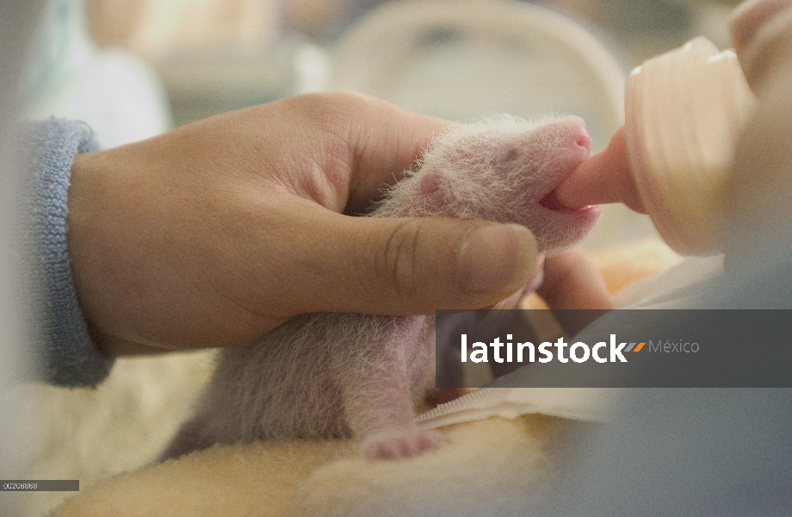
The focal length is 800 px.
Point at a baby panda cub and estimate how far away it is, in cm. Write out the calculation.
Location: (380, 346)
Opposite edges: (173, 457), (576, 119)
Size in pixels = √((576 - 173)² + (457 - 119)²) = 526 px
Real size ≈ 14.2 cm
Depth = focal length × real size / size in pixels = 800 × 14.2 / 526 = 21.6 cm
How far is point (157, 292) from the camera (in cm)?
22.9
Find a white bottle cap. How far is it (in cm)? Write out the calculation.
Location: (685, 139)
Opposite edges: (682, 252), (689, 42)
Size in pixels = √((689 - 682)² + (252 - 42)²) = 210 px
Real size ≈ 4.4 cm
Depth = focal length × real size / size in pixels = 800 × 4.4 / 210 = 16.8 cm
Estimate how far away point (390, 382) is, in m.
0.212
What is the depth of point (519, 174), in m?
0.204
